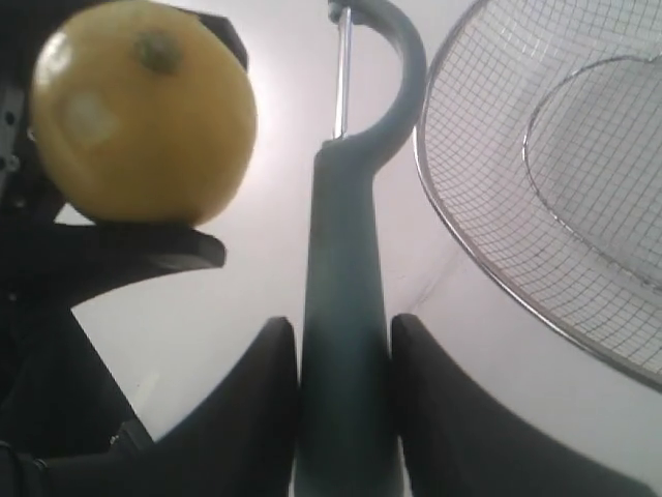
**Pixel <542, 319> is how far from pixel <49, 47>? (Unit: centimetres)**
Around 22.6 cm.

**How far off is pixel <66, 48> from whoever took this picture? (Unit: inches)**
That's 4.3 in.

